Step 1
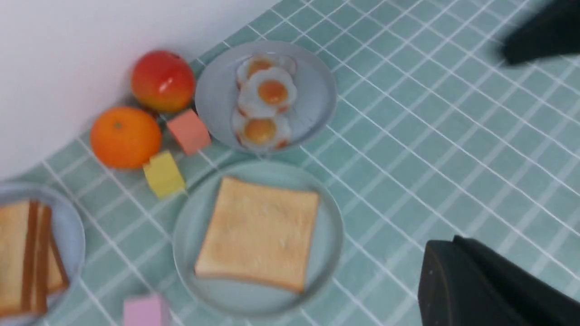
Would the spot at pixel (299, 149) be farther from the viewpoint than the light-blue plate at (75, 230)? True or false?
true
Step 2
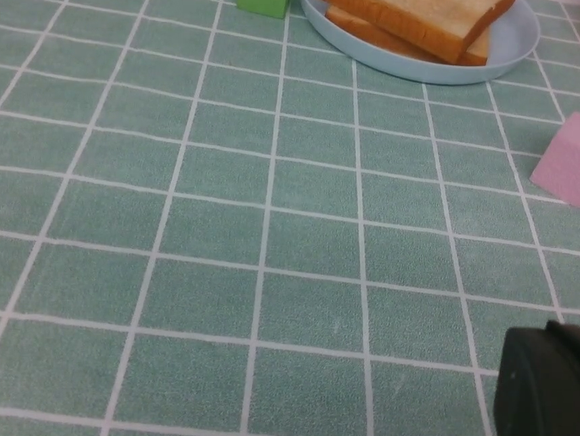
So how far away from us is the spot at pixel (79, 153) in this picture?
Close to 31 cm.
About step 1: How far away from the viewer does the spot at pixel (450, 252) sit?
I'd estimate 11 cm.
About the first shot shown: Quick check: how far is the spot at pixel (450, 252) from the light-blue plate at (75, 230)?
Best guess: 46 cm.
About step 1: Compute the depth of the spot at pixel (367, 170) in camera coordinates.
The spot at pixel (367, 170) sits about 53 cm away.
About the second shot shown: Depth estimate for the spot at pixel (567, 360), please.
Roughly 10 cm from the viewpoint.
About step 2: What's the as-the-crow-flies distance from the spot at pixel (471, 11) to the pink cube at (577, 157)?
Close to 14 cm.
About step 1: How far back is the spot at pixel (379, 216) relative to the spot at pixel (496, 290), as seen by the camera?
Something like 40 cm.
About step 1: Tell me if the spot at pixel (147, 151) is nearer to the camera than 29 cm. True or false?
false
